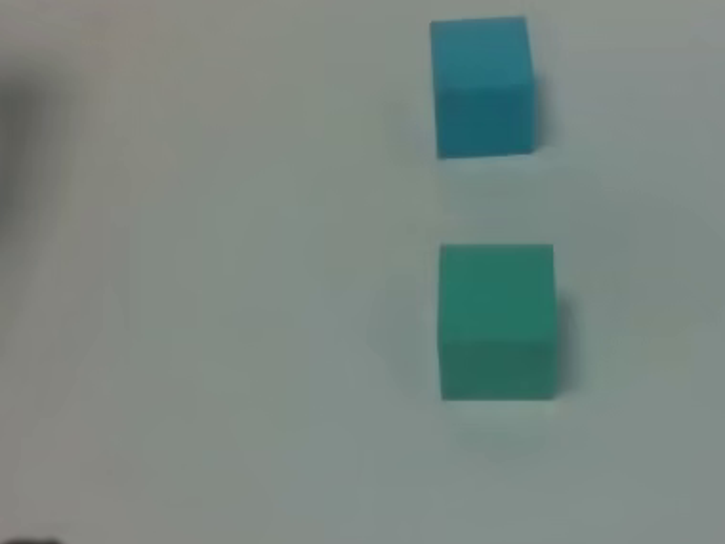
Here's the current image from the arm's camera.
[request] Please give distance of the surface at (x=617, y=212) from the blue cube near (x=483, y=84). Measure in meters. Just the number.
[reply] 0.074
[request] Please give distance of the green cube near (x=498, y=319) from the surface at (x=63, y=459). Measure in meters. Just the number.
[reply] 0.156
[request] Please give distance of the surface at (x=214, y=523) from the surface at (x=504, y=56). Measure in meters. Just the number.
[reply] 0.214
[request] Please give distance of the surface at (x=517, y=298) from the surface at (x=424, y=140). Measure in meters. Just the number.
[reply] 0.124
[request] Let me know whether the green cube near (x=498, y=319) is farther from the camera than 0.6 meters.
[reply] no
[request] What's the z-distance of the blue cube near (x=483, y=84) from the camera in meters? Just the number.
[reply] 0.455
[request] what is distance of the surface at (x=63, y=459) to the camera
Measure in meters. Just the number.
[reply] 0.406
